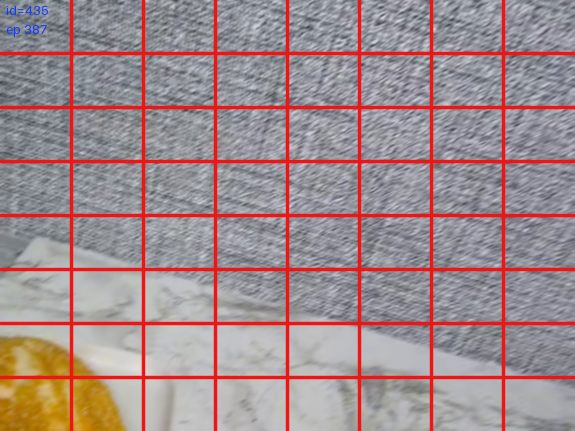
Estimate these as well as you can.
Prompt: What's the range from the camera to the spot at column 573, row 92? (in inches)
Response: 19.8 in

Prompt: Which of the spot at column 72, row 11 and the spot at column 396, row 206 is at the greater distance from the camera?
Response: The spot at column 396, row 206

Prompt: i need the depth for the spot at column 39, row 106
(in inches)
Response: 19.5 in

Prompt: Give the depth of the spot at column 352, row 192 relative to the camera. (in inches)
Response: 20.8 in

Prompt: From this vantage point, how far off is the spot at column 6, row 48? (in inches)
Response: 18.6 in

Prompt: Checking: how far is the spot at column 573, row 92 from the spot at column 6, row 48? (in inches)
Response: 19.0 in

